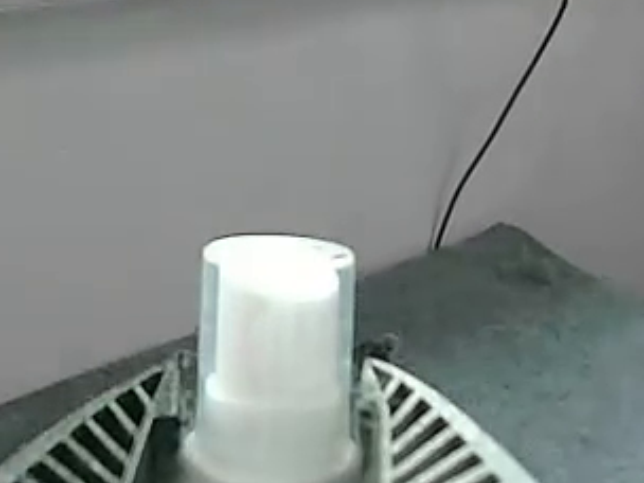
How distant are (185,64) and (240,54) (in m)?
0.039

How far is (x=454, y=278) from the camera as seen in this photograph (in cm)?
72.5

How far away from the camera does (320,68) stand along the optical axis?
598 mm

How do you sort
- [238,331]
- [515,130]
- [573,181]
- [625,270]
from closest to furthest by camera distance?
[238,331], [515,130], [573,181], [625,270]

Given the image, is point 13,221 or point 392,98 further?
point 392,98

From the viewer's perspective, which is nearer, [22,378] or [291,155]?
[22,378]

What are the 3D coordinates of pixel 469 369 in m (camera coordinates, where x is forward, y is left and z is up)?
(0.620, -0.093, -0.082)

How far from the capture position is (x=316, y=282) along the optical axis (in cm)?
12.2

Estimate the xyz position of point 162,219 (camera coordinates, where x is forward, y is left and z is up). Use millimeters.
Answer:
(562, 95, 13)

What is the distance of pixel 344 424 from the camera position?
0.125 metres

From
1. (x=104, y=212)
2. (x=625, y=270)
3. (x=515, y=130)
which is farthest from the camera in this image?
(x=625, y=270)

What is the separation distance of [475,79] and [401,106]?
0.075m

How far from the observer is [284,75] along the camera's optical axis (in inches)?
22.82

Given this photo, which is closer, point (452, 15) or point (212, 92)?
point (212, 92)

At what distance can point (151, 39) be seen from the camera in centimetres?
50.3

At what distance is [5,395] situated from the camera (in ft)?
1.762

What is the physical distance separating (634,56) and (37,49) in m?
0.555

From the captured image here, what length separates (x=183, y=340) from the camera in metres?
0.613

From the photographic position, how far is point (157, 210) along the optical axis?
0.557 m

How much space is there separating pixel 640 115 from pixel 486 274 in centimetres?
26.3

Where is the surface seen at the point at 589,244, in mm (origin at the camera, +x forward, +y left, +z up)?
(931, -251, -3)

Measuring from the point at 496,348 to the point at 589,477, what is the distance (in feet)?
0.407

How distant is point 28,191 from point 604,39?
1.660ft
